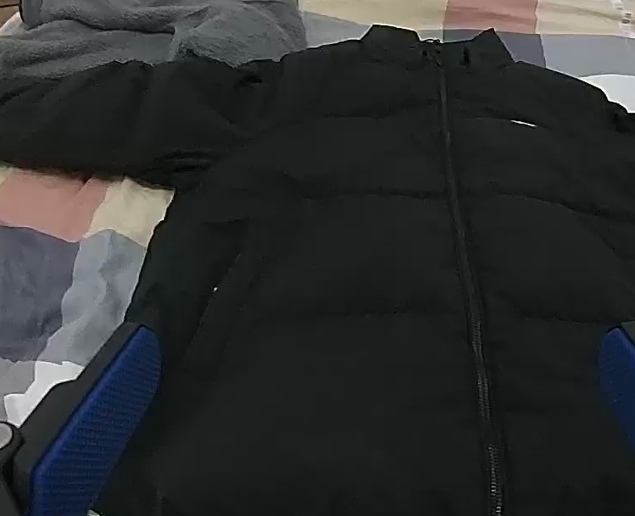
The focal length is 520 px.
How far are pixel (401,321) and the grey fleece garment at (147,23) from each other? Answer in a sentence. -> It comes to 65.5 cm.
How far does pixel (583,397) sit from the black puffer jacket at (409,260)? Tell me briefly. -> Roughly 17.4 cm.
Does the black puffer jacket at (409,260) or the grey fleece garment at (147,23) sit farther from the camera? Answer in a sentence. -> My answer is the grey fleece garment.
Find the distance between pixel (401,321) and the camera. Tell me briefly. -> Close to 36.3 cm.
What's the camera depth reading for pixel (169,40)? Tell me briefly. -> 74.6 cm from the camera.
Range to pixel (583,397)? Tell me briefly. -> About 30.1 cm.
